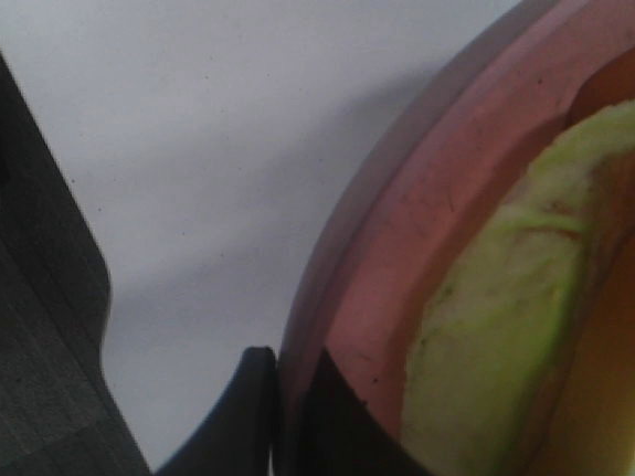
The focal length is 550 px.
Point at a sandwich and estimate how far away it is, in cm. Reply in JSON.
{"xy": [503, 331], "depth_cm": 13.0}
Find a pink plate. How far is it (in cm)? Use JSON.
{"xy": [371, 277], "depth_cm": 12.6}
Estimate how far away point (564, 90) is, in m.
0.119
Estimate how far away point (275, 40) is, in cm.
24.2
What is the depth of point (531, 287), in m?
0.128
